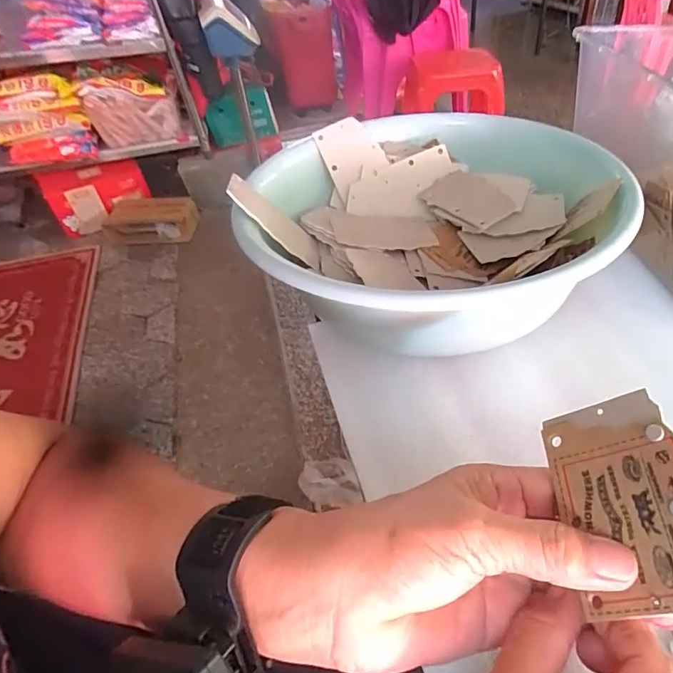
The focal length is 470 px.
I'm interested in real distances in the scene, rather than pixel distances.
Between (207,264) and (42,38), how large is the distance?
0.876m

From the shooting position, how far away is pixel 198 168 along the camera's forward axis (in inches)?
77.80

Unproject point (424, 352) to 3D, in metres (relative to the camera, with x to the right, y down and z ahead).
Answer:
(0.066, 0.011, 0.332)

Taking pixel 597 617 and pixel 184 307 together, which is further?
pixel 184 307

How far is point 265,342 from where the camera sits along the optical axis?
1.482 metres

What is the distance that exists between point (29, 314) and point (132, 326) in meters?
0.395

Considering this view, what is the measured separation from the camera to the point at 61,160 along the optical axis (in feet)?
6.172

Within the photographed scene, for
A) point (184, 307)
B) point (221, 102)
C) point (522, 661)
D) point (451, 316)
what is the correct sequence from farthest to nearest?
point (221, 102) > point (184, 307) > point (451, 316) > point (522, 661)

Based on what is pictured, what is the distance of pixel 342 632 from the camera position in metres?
0.178

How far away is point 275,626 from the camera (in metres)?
0.188

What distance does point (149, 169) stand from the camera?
2.177 meters

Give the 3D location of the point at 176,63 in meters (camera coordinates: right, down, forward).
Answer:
(-0.536, -0.968, 1.770)

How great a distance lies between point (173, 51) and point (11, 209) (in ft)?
3.428

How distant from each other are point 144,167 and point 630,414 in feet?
7.559

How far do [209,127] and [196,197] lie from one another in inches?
11.40

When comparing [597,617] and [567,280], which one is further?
[567,280]

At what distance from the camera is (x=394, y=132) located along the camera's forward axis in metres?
0.475

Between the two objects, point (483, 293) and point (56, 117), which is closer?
point (483, 293)

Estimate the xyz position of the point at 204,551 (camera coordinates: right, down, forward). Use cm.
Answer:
(-5.1, 8.8, 20.5)

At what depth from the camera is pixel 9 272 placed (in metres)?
2.016

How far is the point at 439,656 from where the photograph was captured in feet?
0.612

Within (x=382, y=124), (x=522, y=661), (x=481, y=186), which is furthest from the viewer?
(x=382, y=124)

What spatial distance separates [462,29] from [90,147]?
1576mm
